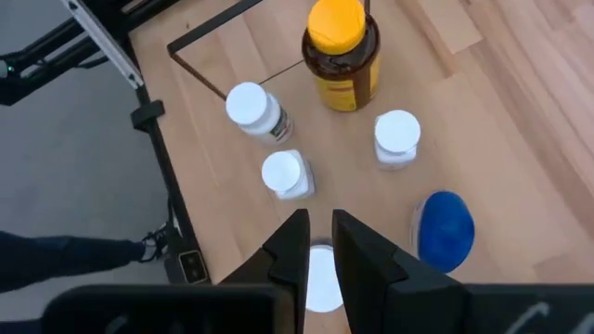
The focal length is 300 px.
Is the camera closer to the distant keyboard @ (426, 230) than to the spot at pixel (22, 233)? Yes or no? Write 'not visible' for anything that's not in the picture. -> not visible
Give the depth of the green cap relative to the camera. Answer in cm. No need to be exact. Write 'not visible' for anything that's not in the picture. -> not visible
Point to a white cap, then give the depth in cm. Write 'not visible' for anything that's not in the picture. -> (321, 273), 24cm
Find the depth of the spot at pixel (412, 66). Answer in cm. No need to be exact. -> 41
